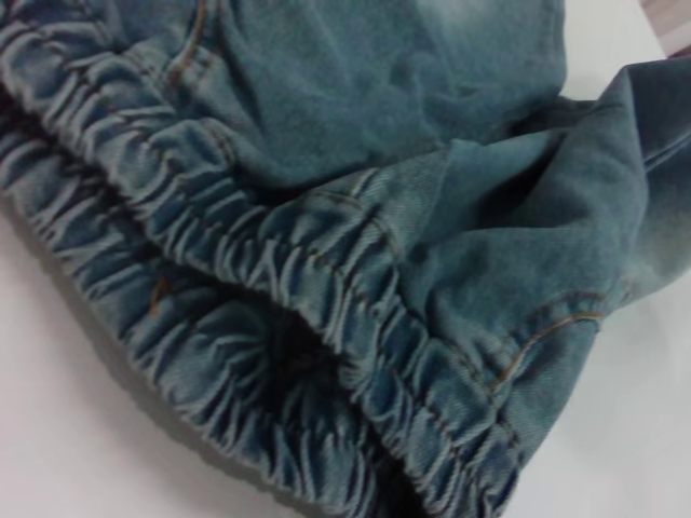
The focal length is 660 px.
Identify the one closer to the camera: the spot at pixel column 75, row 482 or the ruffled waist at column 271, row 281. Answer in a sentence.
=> Of the spot at pixel column 75, row 482 and the ruffled waist at column 271, row 281, the one in front from the camera's view is the spot at pixel column 75, row 482.
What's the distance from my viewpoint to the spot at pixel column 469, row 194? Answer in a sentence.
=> The spot at pixel column 469, row 194 has a depth from the camera of 11.1 inches.
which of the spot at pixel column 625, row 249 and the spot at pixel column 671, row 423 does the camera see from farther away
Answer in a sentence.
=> Depth comparison of the spot at pixel column 625, row 249 and the spot at pixel column 671, row 423: the farther is the spot at pixel column 671, row 423.
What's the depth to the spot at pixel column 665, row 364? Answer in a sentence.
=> From the lens, the spot at pixel column 665, row 364 is about 17.0 inches away.
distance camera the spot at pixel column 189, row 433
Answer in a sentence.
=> Looking through the camera, the spot at pixel column 189, row 433 is about 6.9 inches away.
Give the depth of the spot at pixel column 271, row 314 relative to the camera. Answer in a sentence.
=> The spot at pixel column 271, row 314 appears at a camera distance of 7.5 inches.
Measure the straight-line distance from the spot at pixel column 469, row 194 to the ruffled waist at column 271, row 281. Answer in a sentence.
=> The spot at pixel column 469, row 194 and the ruffled waist at column 271, row 281 sit about 5.2 inches from each other.
